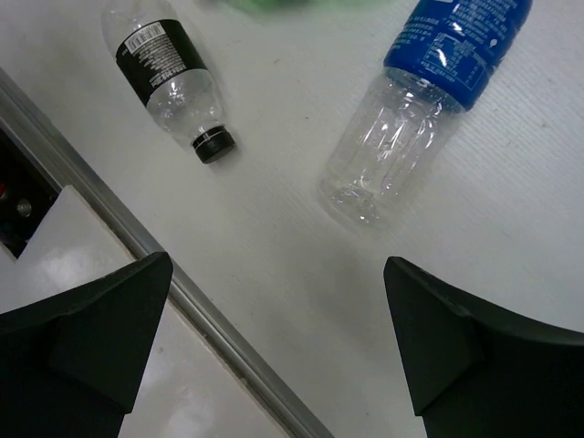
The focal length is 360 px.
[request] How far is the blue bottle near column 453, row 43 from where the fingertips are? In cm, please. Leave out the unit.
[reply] 16.1
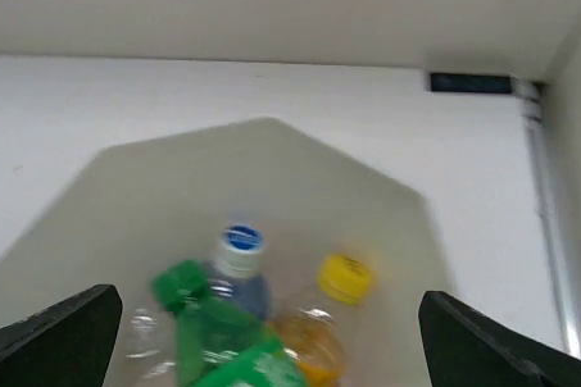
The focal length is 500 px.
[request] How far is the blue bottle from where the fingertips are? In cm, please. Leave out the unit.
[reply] 20.1
